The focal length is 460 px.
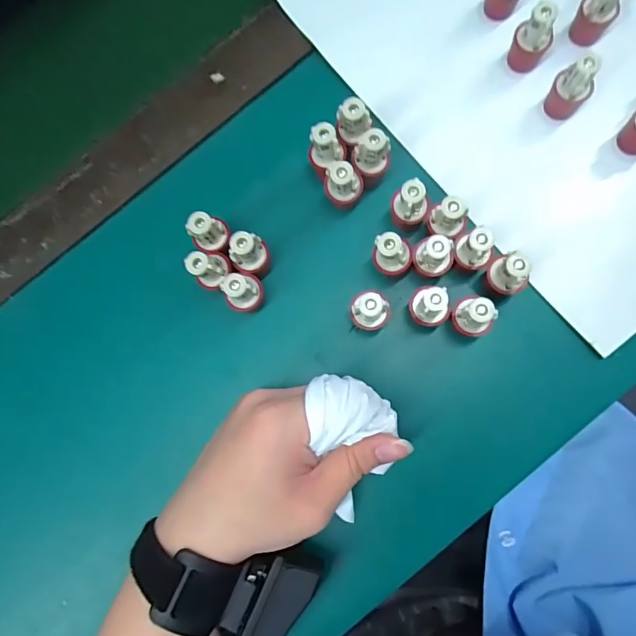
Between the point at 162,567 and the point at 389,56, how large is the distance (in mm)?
348

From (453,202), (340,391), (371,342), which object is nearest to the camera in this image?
(340,391)

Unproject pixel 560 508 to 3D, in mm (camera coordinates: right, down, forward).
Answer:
(178, 140, 339)

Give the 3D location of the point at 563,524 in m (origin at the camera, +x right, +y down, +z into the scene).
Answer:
(0.178, 0.150, 0.334)

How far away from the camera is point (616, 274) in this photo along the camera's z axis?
28.8 cm

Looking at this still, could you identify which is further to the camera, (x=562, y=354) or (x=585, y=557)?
(x=585, y=557)

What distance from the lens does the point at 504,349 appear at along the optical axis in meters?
0.29

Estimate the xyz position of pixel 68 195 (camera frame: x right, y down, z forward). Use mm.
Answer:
(-175, -86, 322)

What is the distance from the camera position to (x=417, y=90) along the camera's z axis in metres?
0.32

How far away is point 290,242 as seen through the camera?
30.9cm

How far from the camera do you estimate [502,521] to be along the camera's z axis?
354mm

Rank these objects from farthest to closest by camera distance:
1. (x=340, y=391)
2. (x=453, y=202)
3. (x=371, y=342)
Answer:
(x=371, y=342), (x=453, y=202), (x=340, y=391)

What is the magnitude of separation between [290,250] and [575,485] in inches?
10.73

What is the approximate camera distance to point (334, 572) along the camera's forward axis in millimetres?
277

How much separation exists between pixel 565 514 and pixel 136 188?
38.8 centimetres

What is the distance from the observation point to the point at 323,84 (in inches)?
12.64

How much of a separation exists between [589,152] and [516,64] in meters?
0.08

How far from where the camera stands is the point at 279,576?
9.63 inches

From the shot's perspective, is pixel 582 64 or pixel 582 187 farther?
pixel 582 187

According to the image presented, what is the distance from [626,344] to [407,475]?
0.501ft

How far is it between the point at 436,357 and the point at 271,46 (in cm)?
24.8

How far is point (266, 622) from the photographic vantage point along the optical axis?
0.24 m

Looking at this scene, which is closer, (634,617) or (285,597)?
(285,597)
